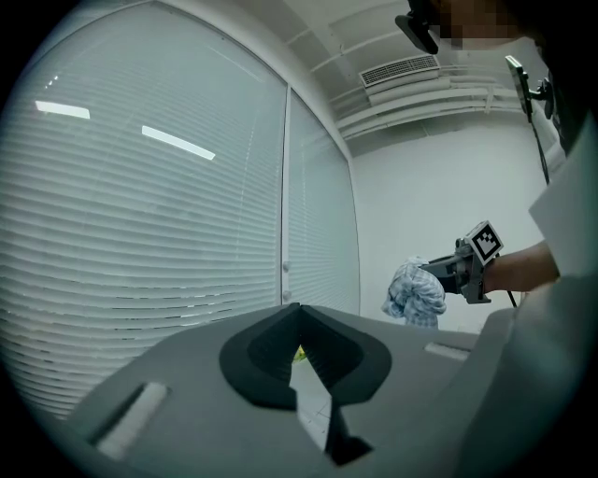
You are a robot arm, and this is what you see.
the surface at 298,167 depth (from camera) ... 0.69 metres.
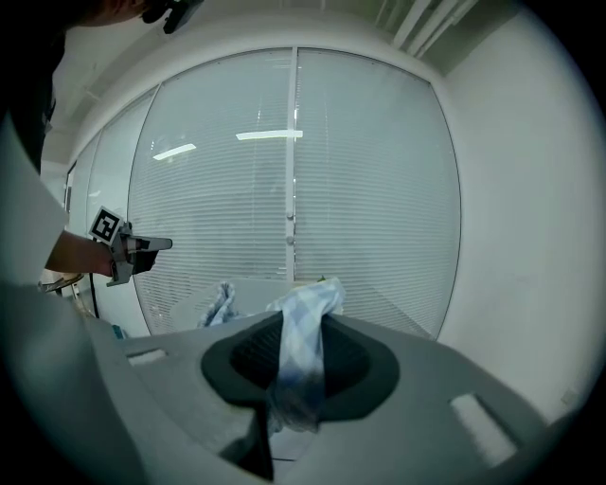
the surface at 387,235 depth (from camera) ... 0.65 metres.
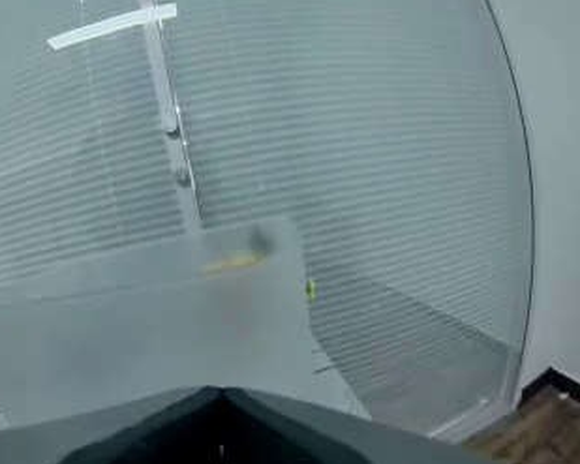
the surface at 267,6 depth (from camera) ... 0.60 metres.
